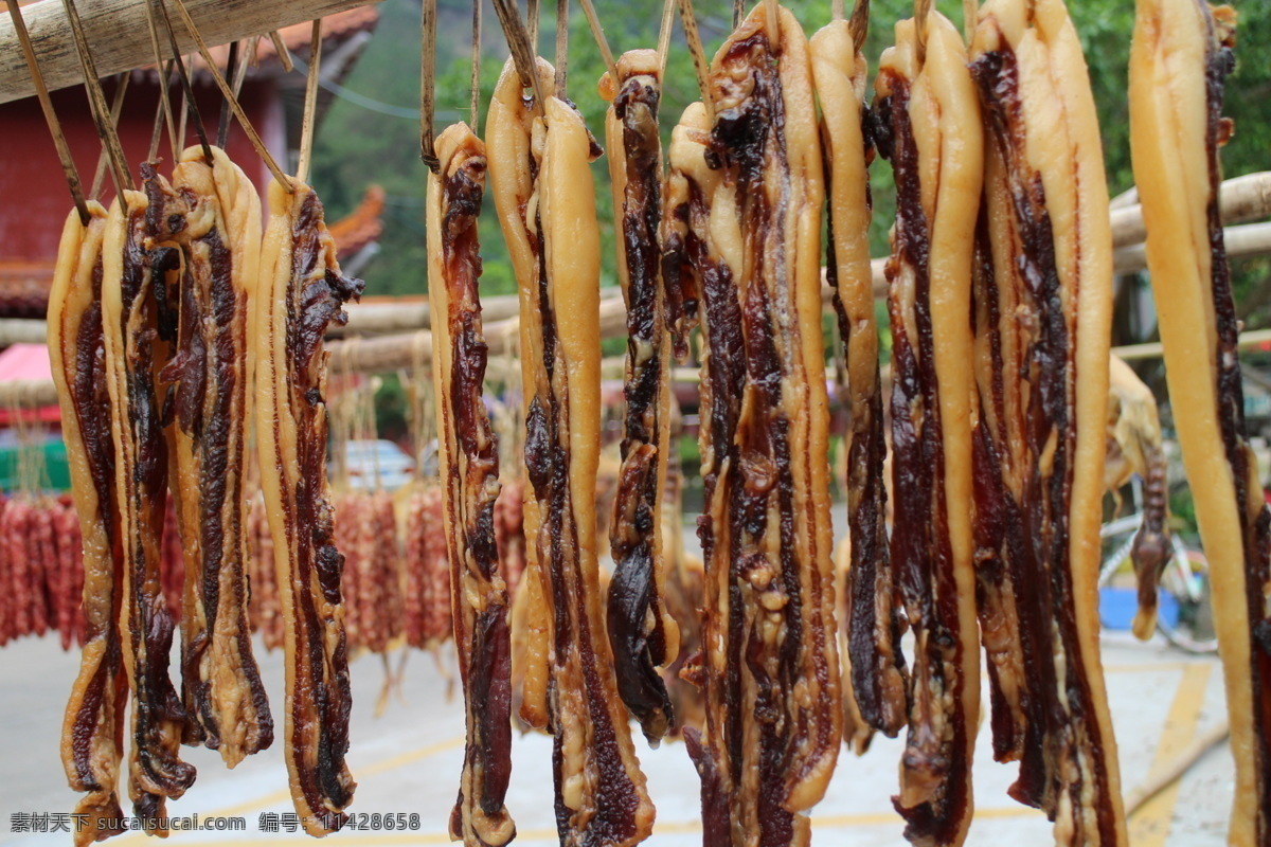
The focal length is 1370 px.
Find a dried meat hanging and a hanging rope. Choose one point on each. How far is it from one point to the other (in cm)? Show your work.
Dried meat hanging: at (304, 485), depth ≈ 63.0 cm
Hanging rope: at (310, 102), depth ≈ 64.4 cm
Difference in the image plane ≈ 18.0 cm
Depth difference = 64.4 − 63.0 = 1.4 cm
Total distance = √(difference in the image plane² + depth difference²) = √(18.0² + 1.4²) = 18.1 cm
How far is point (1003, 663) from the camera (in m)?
0.522
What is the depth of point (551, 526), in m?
0.574
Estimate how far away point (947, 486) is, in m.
0.513
